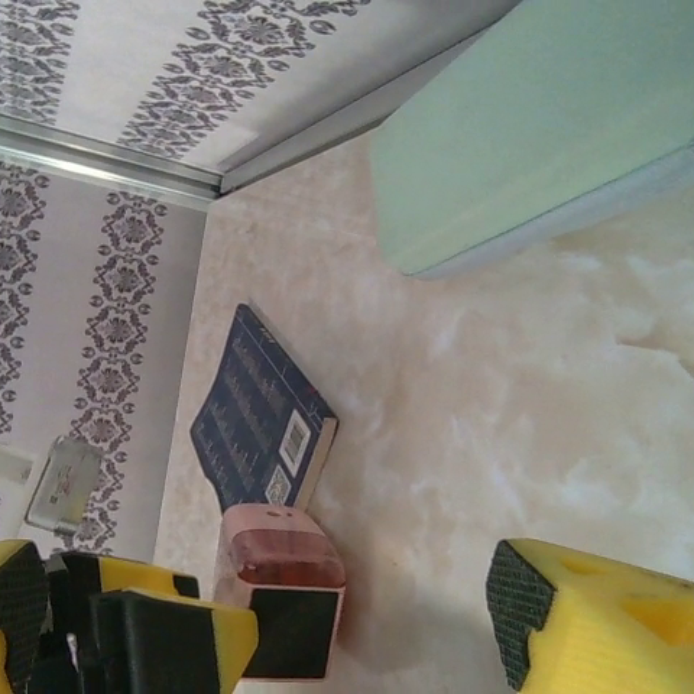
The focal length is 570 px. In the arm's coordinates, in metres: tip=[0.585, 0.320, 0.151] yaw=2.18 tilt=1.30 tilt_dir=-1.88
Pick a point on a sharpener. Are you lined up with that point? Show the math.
Sharpener: pixel (279, 584)
Spot straight below the gripper: right of the image
Error right in the image ≈ -0.175 m
Error up in the image ≈ 0.005 m
Image right, in the arm's axes = (cos(yaw), sin(yaw)) = (cos(2.18), sin(2.18)) = (-0.572, 0.820)
Image up, in the arm's axes = (-sin(yaw), cos(yaw)) = (-0.820, -0.572)
Move = error right × image right + error up × image up = -0.175 × (-0.572, 0.820) + 0.005 × (-0.820, -0.572) = (0.096, -0.146) m
Target = tip + move = (0.585, 0.320) + (0.096, -0.146) = (0.681, 0.174) m
Distance to move = √(0.096² + (-0.146)²) = 0.175 m
Lined up (within 0.02 m)? 0.175 ≥ 0.02, so no
